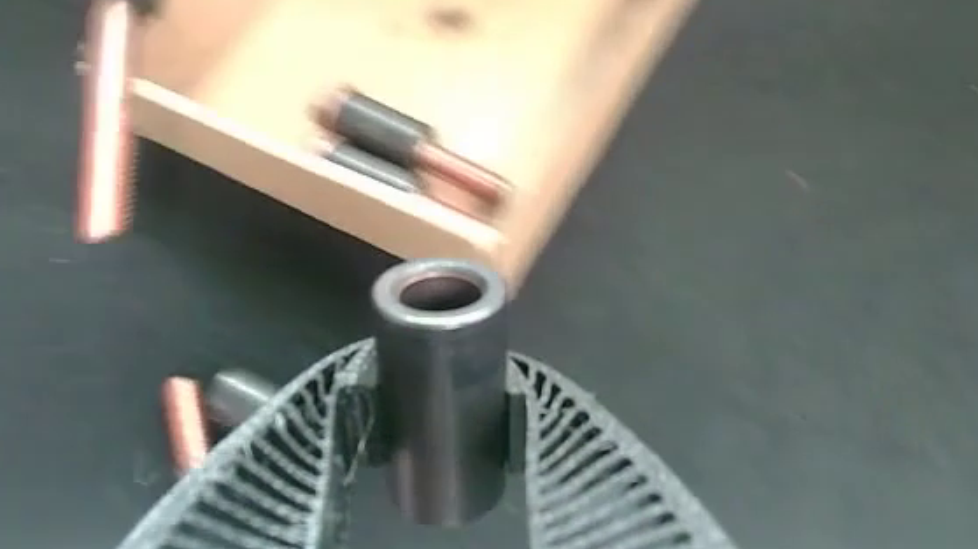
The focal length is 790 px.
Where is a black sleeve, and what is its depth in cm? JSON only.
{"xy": [437, 385], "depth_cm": 11.5}
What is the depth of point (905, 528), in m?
0.212
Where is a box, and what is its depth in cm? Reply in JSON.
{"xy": [437, 18], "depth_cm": 30.8}
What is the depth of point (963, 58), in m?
0.283
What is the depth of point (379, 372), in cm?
12.0
